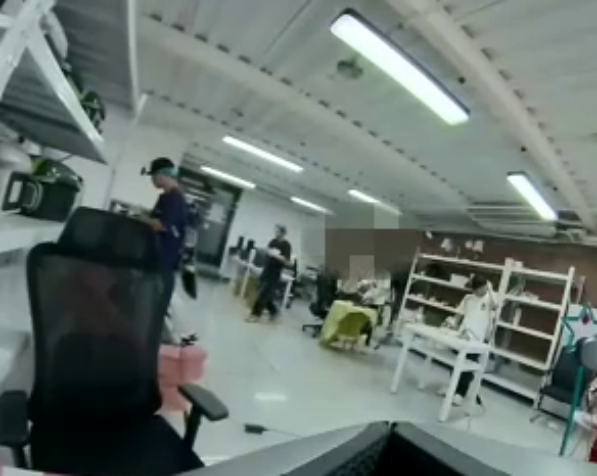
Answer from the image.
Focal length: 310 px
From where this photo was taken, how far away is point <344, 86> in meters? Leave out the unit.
2.99
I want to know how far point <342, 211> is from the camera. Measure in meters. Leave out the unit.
5.26
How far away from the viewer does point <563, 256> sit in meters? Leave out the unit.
3.42
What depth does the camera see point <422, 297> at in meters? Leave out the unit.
4.76
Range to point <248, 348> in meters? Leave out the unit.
3.42
